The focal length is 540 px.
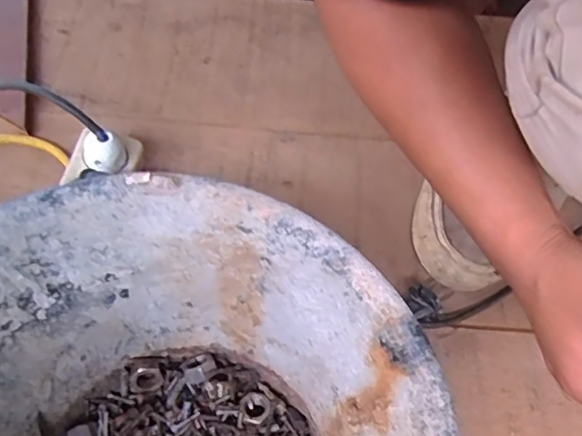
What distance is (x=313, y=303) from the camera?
293mm

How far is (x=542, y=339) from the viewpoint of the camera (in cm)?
30.2

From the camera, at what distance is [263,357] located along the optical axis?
1.259 ft

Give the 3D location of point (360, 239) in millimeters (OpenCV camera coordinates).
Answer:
(65, 20, 504)

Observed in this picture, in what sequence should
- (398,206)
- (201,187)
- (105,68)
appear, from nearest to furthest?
(201,187) < (398,206) < (105,68)

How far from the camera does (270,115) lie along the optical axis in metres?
0.568

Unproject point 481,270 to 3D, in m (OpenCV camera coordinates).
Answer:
(0.158, 0.044, 0.448)

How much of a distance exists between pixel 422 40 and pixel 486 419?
0.292 meters

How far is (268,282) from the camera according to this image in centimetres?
31.0

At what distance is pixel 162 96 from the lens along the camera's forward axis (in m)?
0.561

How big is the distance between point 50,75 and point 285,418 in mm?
428

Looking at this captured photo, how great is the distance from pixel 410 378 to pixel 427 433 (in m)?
0.024

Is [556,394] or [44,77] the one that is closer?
[556,394]

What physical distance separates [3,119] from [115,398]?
0.305 meters

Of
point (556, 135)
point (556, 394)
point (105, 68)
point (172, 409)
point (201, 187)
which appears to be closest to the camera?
point (556, 135)

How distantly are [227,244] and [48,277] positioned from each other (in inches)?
4.25

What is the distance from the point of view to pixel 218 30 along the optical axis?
618 millimetres

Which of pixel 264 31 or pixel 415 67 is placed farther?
pixel 264 31

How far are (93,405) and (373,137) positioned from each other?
0.352 metres

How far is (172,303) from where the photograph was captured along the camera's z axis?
35.5cm

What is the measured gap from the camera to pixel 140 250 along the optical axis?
0.307m

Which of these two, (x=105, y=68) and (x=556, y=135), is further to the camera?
(x=105, y=68)

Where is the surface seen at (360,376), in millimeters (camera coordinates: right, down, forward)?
(37, 84, 282)
